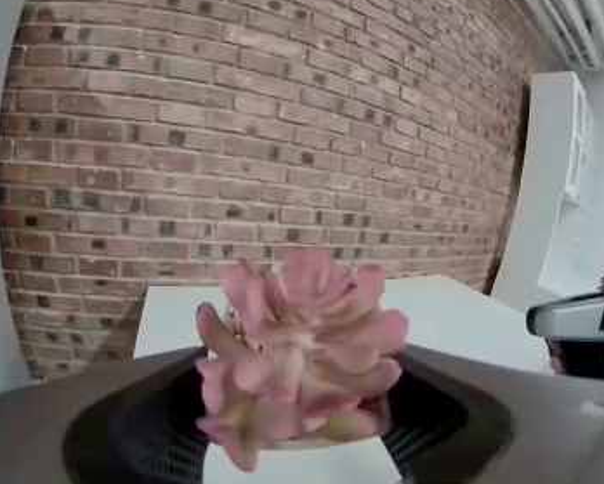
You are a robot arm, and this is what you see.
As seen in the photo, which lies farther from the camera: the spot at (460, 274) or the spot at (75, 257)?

the spot at (460, 274)

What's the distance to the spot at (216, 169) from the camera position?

approximately 64.8 cm

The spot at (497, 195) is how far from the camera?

approximately 126.1 cm

